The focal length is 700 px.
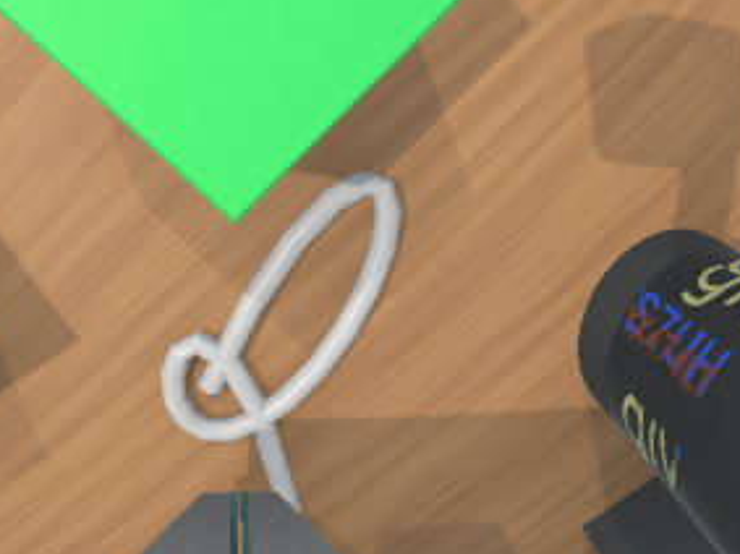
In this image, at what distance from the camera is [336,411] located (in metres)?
0.161

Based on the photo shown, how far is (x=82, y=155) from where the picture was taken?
0.131 metres

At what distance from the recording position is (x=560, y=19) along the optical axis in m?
0.139

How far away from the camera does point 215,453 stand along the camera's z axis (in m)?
0.160

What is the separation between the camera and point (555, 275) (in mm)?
159

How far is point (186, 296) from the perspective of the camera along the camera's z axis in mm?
145
